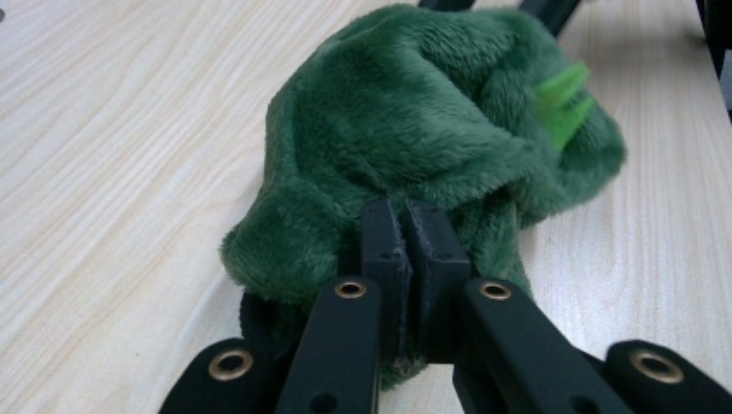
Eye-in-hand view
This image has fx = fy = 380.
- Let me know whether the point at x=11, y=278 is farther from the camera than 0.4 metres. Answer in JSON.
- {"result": false}
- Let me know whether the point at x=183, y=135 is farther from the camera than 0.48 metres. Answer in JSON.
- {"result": false}
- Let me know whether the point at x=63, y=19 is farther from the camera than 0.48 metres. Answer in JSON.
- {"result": false}
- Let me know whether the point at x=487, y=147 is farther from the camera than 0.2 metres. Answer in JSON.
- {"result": false}
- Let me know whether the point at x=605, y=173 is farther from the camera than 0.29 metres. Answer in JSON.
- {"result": false}
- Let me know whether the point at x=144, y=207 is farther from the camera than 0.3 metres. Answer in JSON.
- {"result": false}
